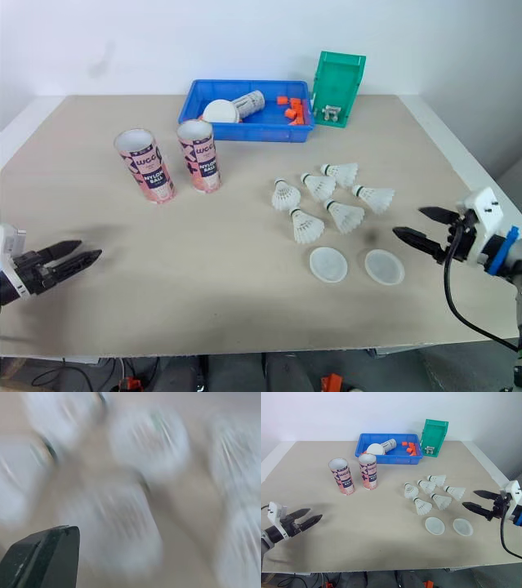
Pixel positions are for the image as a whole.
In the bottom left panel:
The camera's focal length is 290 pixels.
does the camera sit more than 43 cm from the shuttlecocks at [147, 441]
no
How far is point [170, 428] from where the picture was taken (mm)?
Maybe 245 mm.
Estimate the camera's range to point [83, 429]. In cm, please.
I'd say 26.4 cm.
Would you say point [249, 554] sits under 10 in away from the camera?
yes
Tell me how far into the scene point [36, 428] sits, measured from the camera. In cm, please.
Roughly 26.0 cm.
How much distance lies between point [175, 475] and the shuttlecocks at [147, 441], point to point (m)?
Best guess: 0.039 m.
